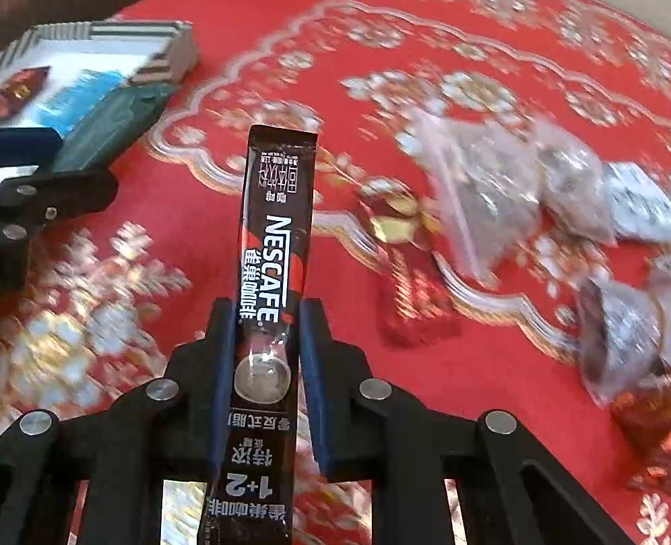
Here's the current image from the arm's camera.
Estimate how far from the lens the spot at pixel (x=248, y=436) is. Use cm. About 10.5 cm from the camera.
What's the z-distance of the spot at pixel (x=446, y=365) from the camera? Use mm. Its depth is about 176 mm.
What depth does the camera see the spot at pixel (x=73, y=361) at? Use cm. Somewhere near 16.7 cm.
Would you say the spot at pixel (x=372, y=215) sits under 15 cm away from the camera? Nope
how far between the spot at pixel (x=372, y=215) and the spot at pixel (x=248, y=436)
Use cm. Straight line: 12.7 cm.
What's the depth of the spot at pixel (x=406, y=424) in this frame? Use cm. The spot at pixel (x=406, y=424) sits about 7.5 cm away.
